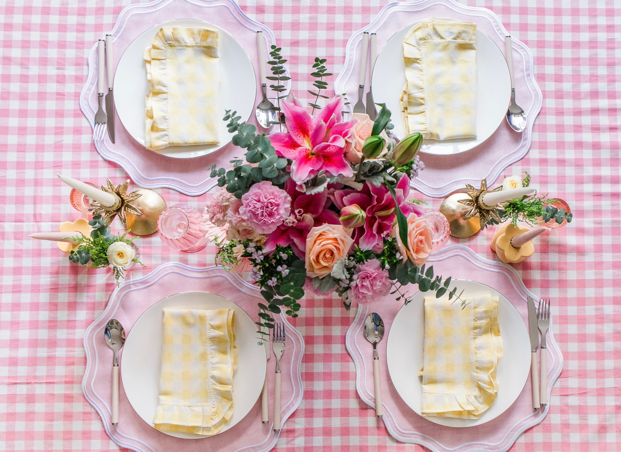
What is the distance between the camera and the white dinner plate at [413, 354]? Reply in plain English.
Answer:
I'd say 1.21 meters.
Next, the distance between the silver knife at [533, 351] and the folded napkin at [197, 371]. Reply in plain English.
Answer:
Estimated: 0.64 meters.
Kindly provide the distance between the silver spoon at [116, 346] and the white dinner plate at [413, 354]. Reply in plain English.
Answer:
Just about 0.56 meters.
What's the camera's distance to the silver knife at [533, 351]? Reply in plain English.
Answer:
1.22 meters, roughly.
